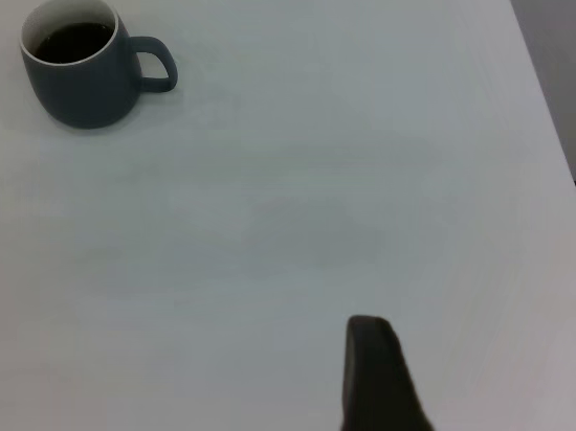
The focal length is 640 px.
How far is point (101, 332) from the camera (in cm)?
48.6
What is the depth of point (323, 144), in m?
0.574
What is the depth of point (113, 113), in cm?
57.5
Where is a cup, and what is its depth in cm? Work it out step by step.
Location: (85, 75)
Endpoints: (33, 89), (128, 34)
Span in the image = √((128 − 33)² + (89 − 34)²) = 110 px
Physical span ≈ 9.4 cm
Depth = focal length × physical span ÷ span in the image = 640 × 9.4 ÷ 110 = 54.7 cm
